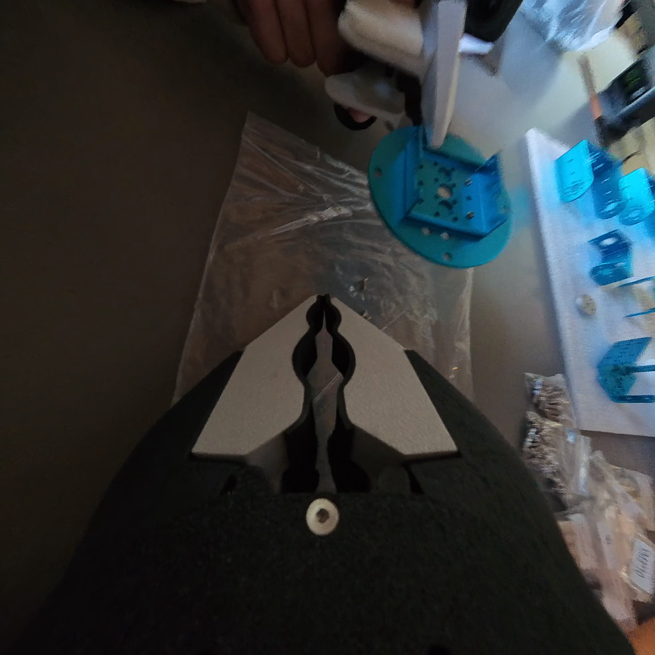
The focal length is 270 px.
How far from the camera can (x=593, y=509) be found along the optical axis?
0.182 metres

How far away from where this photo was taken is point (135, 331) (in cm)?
13.1

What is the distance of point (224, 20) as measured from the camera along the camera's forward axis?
19.8cm

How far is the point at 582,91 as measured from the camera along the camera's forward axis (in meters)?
0.390

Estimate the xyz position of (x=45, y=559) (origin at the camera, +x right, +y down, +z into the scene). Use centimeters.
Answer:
(-10.4, 8.6, 10.1)

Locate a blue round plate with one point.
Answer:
(461, 258)

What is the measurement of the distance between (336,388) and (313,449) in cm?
3.5

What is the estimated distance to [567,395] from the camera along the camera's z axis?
0.697ft

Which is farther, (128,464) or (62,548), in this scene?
(62,548)

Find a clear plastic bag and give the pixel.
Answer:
(301, 241)

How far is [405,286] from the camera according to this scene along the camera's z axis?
0.194m

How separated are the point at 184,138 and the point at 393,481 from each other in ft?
0.674

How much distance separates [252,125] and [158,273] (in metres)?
0.120

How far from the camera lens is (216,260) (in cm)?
15.3

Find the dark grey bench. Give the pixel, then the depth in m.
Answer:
(106, 212), 0.139 m

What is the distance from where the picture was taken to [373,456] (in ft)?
0.223

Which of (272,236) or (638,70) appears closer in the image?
(272,236)

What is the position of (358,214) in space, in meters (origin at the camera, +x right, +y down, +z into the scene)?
(0.022, -0.081, 0.196)

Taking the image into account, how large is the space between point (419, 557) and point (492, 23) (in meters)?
0.317

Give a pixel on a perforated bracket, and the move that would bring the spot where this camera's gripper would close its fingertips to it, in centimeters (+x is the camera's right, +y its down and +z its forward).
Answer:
(443, 198), offset (5.7, -4.7, -2.0)

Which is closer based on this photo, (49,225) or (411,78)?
(49,225)
